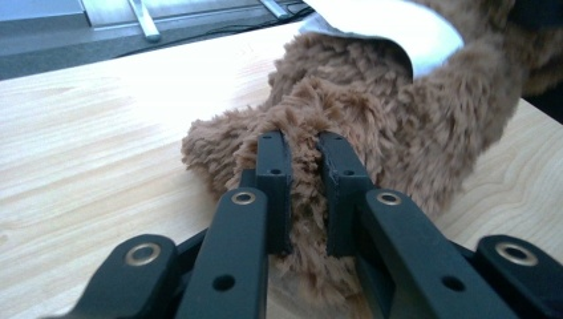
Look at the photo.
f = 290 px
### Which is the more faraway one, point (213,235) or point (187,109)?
It's point (187,109).

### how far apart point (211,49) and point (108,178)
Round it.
It comes to 23 centimetres.

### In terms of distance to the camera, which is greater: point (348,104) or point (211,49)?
Point (211,49) is the farther one.

